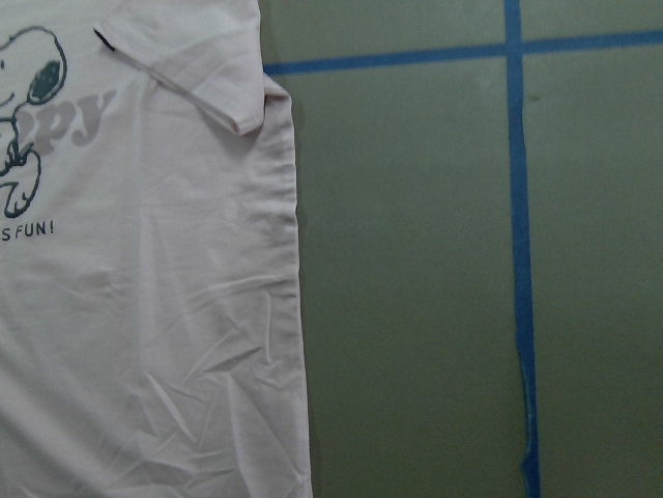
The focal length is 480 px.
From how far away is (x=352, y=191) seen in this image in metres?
0.32

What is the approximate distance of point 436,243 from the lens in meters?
0.30

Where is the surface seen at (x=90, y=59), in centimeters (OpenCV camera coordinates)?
(-19.5, -15.1, 38.5)

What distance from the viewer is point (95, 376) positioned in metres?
0.32

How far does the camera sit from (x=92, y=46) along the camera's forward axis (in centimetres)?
38.7

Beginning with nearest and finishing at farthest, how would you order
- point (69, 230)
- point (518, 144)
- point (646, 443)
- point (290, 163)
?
point (646, 443) < point (518, 144) < point (290, 163) < point (69, 230)

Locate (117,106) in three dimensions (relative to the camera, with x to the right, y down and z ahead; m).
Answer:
(-0.166, -0.109, 0.369)

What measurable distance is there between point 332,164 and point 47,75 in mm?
258

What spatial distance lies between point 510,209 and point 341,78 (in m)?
0.15

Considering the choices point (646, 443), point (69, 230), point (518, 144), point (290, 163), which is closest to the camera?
point (646, 443)

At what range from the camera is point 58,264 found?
35.0cm

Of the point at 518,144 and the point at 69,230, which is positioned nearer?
the point at 518,144

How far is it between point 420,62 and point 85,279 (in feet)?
0.92

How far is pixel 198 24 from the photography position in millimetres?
364

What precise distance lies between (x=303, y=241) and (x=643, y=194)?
205 mm

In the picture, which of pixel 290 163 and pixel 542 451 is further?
pixel 290 163

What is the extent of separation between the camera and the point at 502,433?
266 millimetres

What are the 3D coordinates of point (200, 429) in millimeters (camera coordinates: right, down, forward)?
(-83, 114, 300)

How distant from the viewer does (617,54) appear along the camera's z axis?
0.979ft

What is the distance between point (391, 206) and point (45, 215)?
261 millimetres

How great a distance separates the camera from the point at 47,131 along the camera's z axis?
37.8cm

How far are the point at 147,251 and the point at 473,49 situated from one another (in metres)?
0.26

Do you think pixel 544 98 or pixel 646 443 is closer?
pixel 646 443
